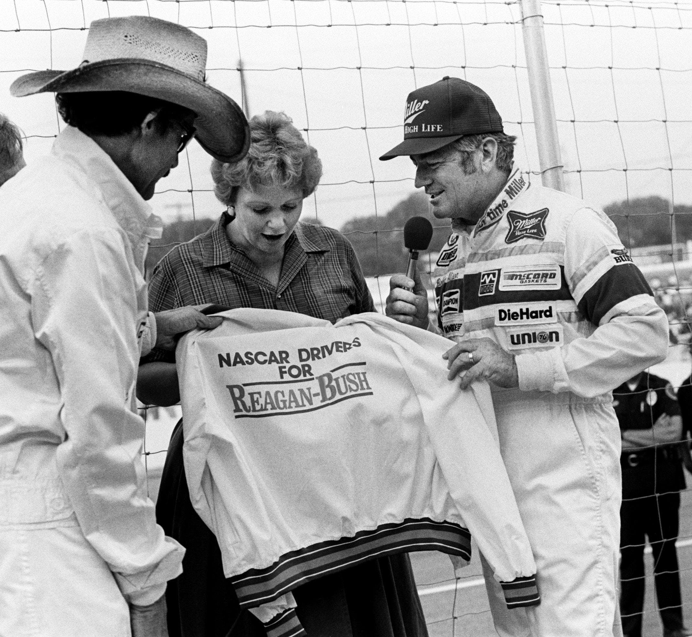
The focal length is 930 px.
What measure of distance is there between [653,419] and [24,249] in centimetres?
364

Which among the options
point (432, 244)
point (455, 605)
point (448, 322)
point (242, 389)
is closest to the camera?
point (242, 389)

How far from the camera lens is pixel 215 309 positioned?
244cm

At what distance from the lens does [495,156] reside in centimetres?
266

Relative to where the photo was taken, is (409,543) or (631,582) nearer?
(409,543)

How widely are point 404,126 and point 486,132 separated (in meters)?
0.26

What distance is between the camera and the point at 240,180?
2.68 m

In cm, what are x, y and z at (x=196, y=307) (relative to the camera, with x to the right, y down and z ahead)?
(-39, -3, 241)

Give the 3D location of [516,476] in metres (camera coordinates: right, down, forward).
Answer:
(0.45, 0.42, 2.49)

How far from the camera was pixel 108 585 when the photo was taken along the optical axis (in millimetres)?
1722

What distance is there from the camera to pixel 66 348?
5.32 ft

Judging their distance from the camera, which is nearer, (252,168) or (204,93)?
(204,93)

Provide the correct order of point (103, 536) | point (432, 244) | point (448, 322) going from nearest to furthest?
point (103, 536), point (448, 322), point (432, 244)

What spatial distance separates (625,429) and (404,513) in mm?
2456

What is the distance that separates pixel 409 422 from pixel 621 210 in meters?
2.83

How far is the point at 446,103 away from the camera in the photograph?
265cm

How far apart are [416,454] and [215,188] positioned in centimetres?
100

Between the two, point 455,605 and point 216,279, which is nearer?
point 216,279

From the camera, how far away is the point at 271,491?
230 cm

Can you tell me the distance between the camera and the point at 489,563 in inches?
92.9

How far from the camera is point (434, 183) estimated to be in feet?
8.74

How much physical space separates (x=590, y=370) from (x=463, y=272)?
504mm

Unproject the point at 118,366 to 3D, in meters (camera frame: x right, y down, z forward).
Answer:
(-0.41, 0.09, 1.70)
